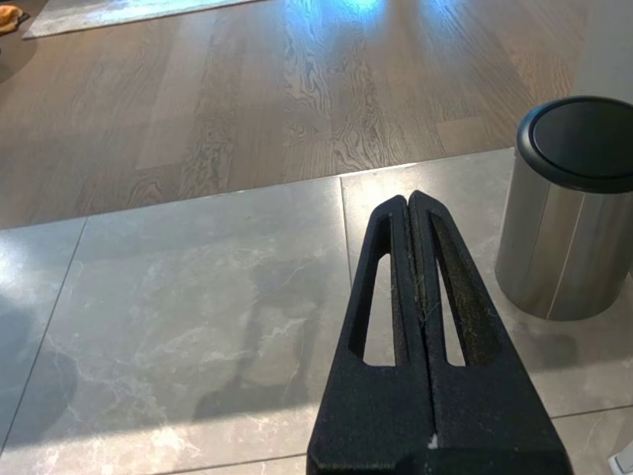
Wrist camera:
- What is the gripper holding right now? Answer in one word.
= Nothing
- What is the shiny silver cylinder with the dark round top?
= A trash bin
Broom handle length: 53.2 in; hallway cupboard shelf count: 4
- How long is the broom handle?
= 53.2 in
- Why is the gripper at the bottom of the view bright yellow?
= It isn't yellow; it's black.
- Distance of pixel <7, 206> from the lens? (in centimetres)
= 122.3
